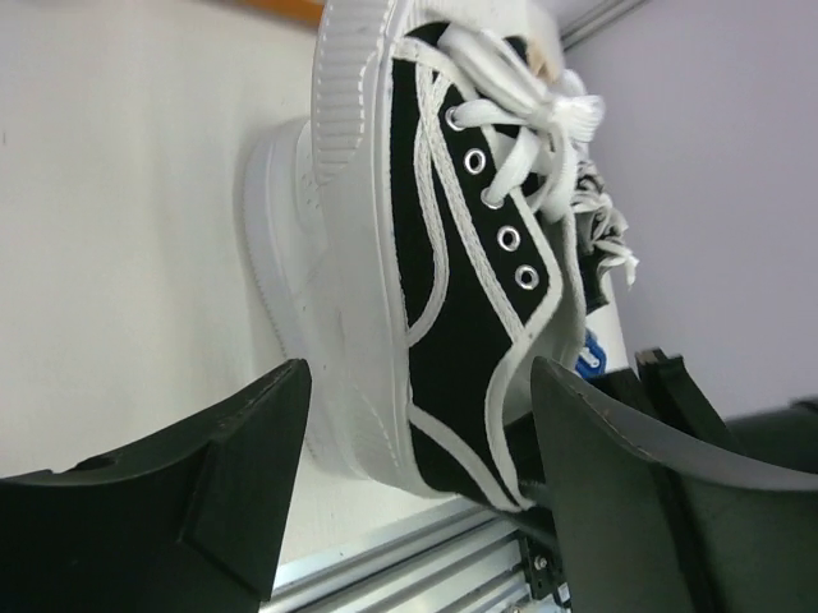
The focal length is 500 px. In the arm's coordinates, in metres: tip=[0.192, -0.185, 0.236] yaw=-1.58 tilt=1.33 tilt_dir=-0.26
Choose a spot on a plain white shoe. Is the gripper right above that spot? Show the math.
Plain white shoe: pixel (275, 243)
Where the gripper would land: (167, 430)
Offset right in the image ≈ 0.039 m
Offset up in the image ≈ 0.127 m
Image right, in the arm's axes = (cos(yaw), sin(yaw)) = (cos(-1.58), sin(-1.58)) = (-0.009, -1.000)
Image up, in the arm's axes = (-sin(yaw), cos(yaw)) = (1.000, -0.009)
Move = offset right × image right + offset up × image up = 0.039 × (-0.009, -1.000) + 0.127 × (1.000, -0.009) = (0.127, -0.040) m
Goal = tip + move = (0.192, -0.185) + (0.127, -0.040) = (0.319, -0.225) m
Distance to move = √(0.127² + (-0.040)²) = 0.133 m
Lined up (within 0.02 m)? 0.133 ≥ 0.02, so no
